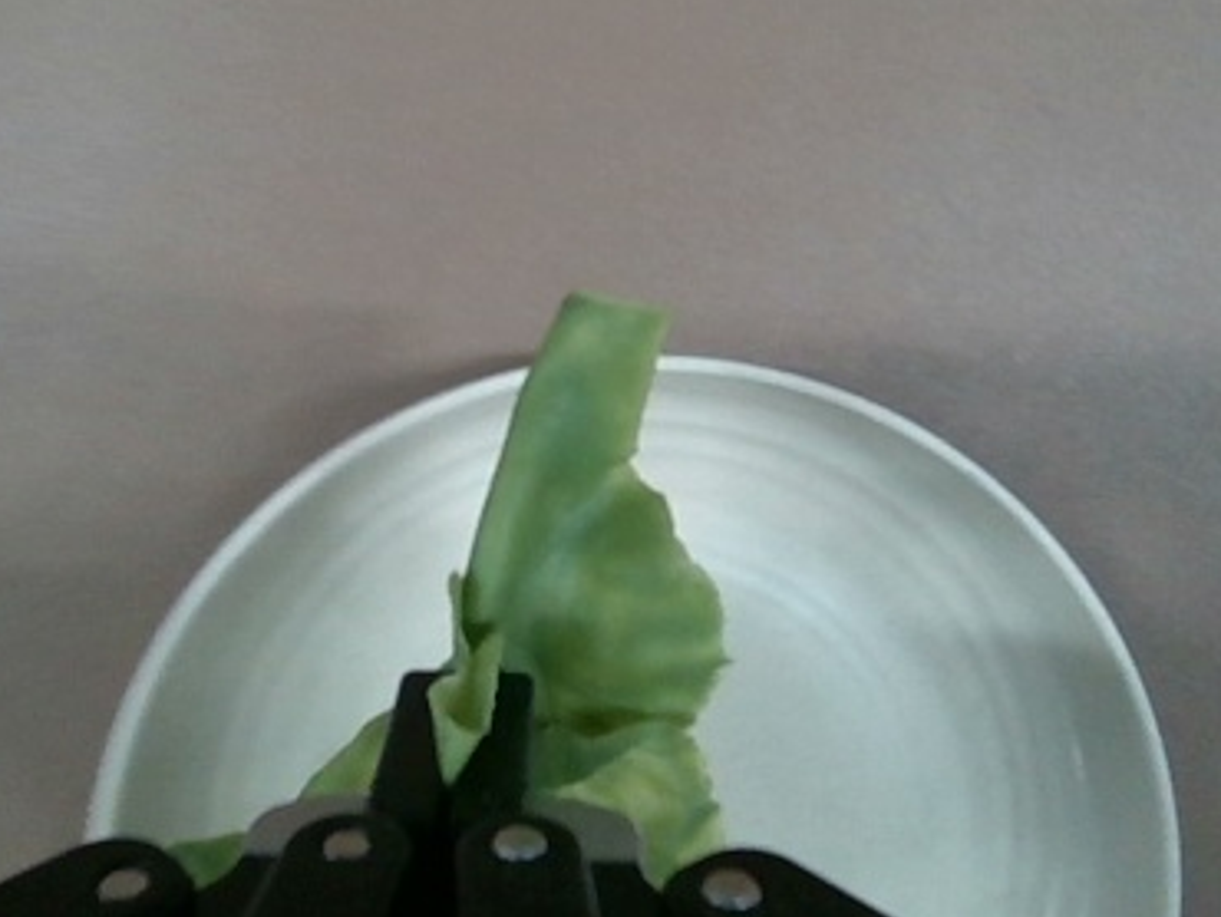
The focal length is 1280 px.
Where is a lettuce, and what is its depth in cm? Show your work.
Position in the image: (582, 575)
Endpoints: (449, 585), (713, 590)
Span in the image = sqrt((713 - 449)^2 + (590 - 585)^2) = 264 px
Actual span ≈ 3.3 cm
Depth = focal length * actual span / span in the image = 1280 * 3.3 / 264 = 16.0 cm
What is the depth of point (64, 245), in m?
0.250
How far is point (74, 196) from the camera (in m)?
0.250
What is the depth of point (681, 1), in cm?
25.6
